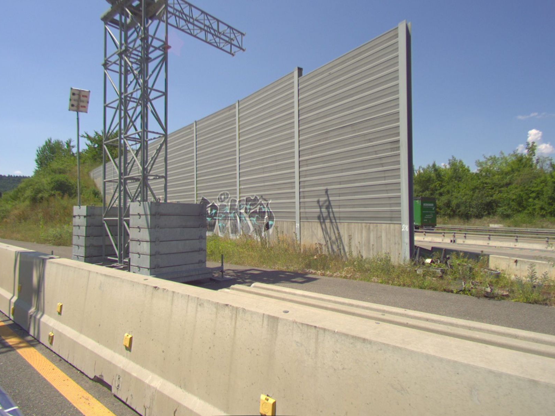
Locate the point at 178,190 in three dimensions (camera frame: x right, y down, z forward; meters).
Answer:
(-5.63, -0.95, 19.37)

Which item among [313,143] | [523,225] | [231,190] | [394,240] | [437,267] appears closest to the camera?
[437,267]

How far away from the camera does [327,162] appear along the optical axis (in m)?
10.4

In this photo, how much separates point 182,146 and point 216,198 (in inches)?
187

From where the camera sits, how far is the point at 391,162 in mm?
8618

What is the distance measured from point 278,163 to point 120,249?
20.0 feet

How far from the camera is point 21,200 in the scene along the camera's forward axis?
1106 inches

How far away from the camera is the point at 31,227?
2261 centimetres

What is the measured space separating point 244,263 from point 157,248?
3.85 metres

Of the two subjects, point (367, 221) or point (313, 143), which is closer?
point (367, 221)

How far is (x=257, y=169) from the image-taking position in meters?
13.5

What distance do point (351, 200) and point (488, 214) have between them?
4317cm

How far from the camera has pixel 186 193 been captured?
61.1 feet

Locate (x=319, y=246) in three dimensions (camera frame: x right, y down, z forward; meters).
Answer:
(1.21, 1.09, 10.11)

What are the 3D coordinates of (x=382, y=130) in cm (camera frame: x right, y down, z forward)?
(261, -188, 882)

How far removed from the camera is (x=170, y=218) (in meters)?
6.39

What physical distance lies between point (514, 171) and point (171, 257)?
49565 millimetres

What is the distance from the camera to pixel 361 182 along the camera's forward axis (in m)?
9.36

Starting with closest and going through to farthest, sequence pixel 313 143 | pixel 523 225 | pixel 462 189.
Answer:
pixel 313 143 → pixel 523 225 → pixel 462 189

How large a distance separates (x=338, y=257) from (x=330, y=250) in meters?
0.46

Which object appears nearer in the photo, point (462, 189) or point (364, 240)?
point (364, 240)

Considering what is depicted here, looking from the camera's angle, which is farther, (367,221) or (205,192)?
(205,192)

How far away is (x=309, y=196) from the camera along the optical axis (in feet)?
36.2
